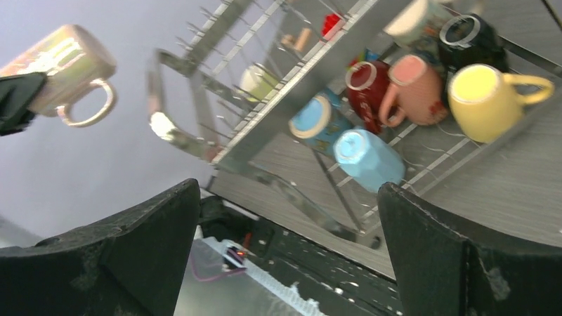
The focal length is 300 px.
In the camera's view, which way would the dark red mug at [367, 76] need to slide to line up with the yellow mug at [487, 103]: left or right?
Right
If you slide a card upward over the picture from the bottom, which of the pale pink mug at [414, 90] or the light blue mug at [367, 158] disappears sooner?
The light blue mug
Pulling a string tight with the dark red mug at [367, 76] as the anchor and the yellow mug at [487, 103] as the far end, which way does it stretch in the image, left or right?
Right
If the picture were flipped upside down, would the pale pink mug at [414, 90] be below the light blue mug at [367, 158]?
Yes
